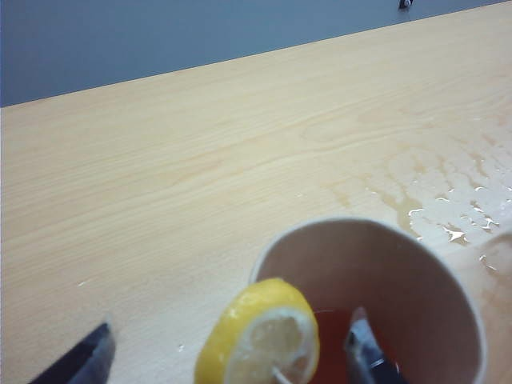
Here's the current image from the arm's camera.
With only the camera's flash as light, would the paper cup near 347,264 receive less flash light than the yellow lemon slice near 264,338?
Yes.
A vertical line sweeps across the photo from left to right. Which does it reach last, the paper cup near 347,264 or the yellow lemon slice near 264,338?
The paper cup.
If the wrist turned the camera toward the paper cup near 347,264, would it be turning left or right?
Right.
